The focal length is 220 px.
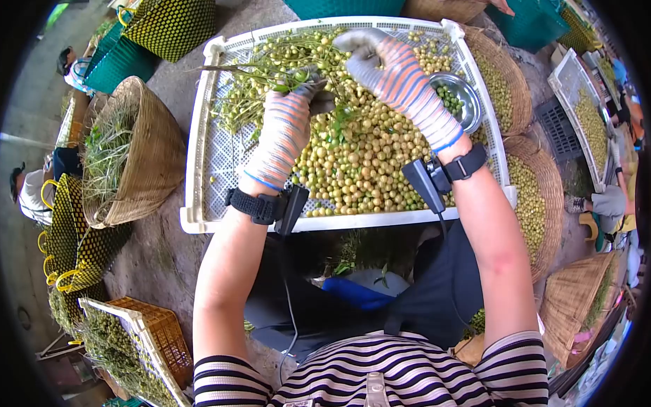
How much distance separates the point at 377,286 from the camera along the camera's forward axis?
0.557 metres

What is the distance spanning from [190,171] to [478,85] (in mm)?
812

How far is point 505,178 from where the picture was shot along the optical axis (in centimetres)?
40.6

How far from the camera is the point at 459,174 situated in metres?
0.208

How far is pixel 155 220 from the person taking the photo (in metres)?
0.838

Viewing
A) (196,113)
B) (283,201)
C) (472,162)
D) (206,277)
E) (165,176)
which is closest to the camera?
(472,162)

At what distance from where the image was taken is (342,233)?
0.733m

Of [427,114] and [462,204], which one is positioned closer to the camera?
[427,114]

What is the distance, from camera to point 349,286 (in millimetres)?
537

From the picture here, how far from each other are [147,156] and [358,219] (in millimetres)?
662

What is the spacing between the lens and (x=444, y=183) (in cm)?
21.7

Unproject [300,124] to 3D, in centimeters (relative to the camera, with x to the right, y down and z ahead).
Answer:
(-2.8, -8.9, 23.2)

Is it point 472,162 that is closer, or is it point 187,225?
point 472,162

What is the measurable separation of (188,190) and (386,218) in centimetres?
46.8

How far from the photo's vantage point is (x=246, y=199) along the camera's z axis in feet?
0.748

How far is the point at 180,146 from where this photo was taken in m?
0.709

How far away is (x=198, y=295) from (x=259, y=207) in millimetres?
141

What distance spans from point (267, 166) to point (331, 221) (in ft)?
0.749

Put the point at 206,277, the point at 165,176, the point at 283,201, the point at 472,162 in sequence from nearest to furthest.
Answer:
the point at 472,162 → the point at 206,277 → the point at 283,201 → the point at 165,176

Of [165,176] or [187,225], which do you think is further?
[165,176]

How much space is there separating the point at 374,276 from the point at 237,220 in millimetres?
440

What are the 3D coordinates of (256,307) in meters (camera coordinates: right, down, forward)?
(-0.125, 0.190, 0.348)

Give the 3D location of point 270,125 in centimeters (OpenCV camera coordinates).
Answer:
(-6.0, -8.5, 22.1)
